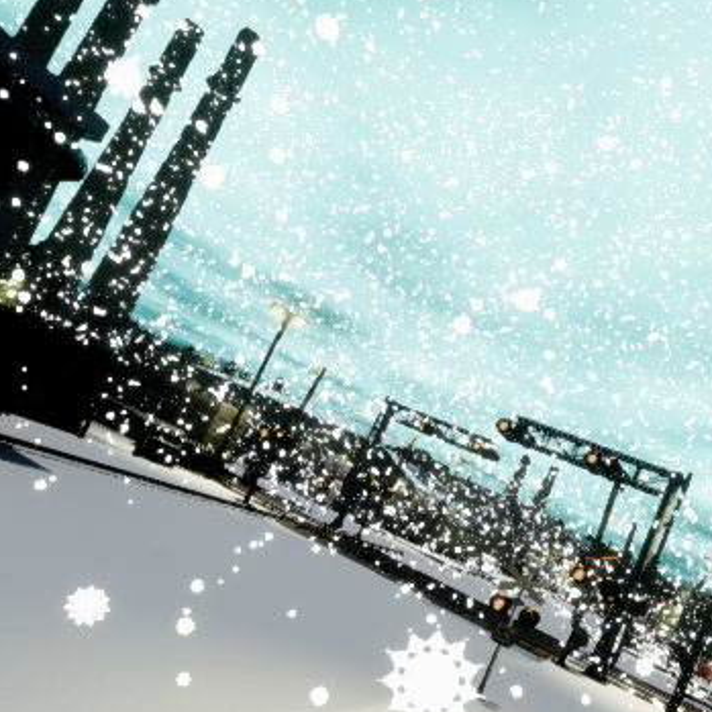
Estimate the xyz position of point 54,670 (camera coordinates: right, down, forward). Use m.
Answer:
(-3.26, 3.51, 7.33)

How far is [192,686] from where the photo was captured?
829 centimetres

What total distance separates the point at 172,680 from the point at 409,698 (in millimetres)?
8199

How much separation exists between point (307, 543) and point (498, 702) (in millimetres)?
16740

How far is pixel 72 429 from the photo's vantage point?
774 inches

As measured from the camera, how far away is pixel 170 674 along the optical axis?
841 centimetres

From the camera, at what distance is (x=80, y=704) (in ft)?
22.2

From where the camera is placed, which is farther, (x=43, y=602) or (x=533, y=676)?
(x=533, y=676)

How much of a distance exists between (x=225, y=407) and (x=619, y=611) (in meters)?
23.5

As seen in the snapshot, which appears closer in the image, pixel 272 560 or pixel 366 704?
pixel 366 704

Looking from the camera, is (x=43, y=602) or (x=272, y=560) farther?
(x=272, y=560)

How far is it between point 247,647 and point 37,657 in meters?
4.01

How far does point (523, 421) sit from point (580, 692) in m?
12.7

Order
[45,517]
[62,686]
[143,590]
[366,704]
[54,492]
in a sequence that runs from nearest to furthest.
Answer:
1. [62,686]
2. [366,704]
3. [143,590]
4. [45,517]
5. [54,492]

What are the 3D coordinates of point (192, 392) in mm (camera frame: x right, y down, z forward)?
(-8883, 2477, 38746)

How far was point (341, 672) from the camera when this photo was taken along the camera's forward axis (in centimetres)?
1150

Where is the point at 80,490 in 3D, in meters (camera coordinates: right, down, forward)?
(-7.29, 3.85, 18.66)

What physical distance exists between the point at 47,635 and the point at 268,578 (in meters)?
9.63

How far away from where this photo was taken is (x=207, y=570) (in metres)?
15.3

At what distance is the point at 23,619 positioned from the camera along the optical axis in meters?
8.43

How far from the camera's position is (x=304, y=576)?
20.1 meters

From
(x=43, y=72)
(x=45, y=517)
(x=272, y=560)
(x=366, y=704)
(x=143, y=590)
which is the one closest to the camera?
(x=366, y=704)

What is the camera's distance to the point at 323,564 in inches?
968
